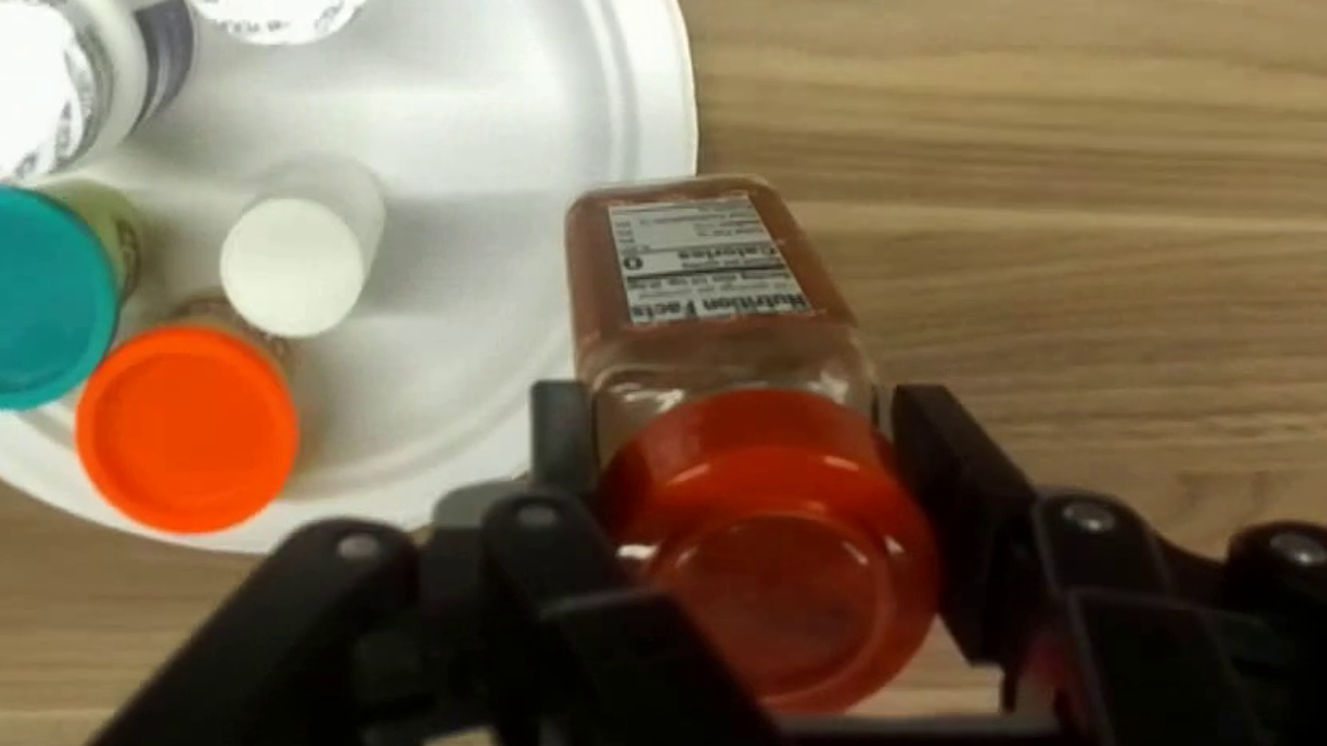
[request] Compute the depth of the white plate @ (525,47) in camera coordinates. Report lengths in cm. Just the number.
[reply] 30.3
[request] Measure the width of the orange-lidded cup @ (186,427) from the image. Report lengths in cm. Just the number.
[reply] 5.1
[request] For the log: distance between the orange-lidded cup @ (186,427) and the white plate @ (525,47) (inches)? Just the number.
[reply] 5.0
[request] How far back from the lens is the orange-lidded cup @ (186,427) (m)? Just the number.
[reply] 0.276
